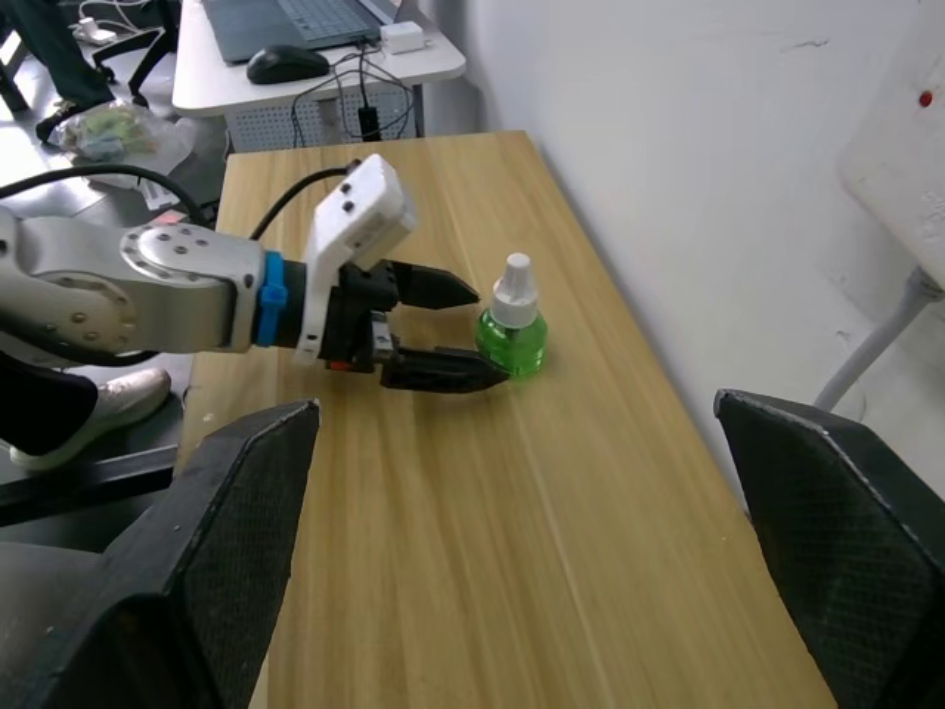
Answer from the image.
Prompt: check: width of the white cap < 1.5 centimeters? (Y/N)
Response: N

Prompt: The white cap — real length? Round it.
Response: 5 centimeters

